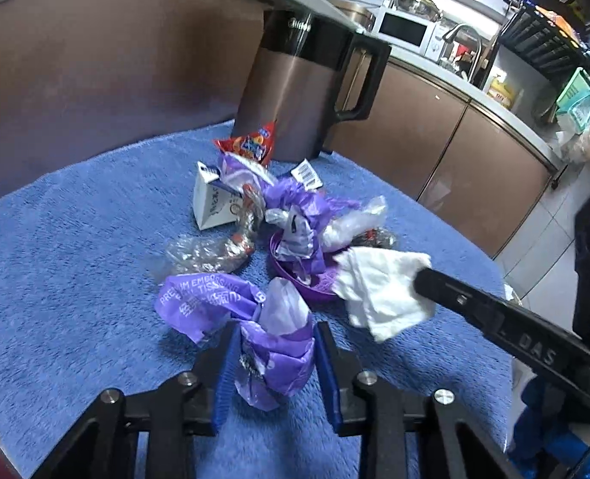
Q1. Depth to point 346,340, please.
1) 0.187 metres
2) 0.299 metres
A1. 1

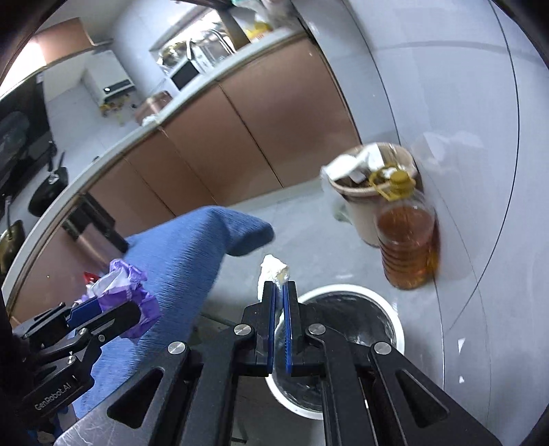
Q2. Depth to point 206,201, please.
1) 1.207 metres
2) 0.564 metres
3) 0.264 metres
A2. 1

